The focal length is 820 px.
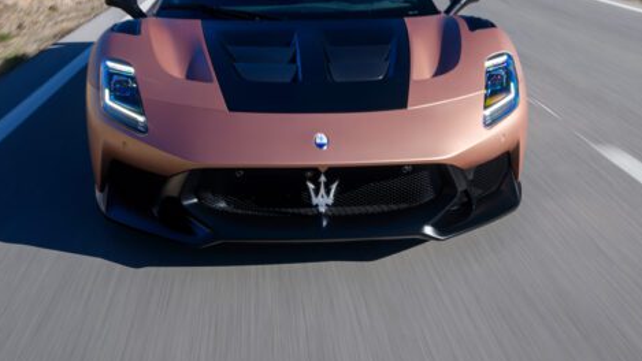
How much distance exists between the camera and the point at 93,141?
344cm

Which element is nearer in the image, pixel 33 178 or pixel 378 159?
pixel 378 159

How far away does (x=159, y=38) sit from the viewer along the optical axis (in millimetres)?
3847

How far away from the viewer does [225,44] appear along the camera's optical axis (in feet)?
12.3

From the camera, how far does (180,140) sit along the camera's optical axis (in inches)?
124

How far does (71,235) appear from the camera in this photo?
11.8 feet

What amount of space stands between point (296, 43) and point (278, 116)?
72 centimetres

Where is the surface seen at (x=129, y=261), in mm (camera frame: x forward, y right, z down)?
(3347, -781, 331)

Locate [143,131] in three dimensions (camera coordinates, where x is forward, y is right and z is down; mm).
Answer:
(3247, -710, -194)

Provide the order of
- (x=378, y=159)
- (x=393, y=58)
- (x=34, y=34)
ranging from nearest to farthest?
(x=378, y=159) → (x=393, y=58) → (x=34, y=34)

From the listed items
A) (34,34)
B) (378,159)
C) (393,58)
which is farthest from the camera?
(34,34)

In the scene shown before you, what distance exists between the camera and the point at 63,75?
6.58 metres

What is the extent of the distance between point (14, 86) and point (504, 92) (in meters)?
4.11

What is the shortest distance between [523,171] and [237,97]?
6.04 feet

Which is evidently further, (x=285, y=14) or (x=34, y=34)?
(x=34, y=34)

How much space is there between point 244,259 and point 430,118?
943 millimetres

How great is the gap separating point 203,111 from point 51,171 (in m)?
1.52

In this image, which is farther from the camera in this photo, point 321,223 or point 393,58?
point 393,58

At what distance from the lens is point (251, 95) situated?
3290mm

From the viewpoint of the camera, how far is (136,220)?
10.6 feet

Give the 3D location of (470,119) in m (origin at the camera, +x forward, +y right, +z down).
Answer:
(3.37, 0.61, -0.25)

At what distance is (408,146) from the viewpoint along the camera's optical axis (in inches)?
124

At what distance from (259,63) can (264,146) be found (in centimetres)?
65
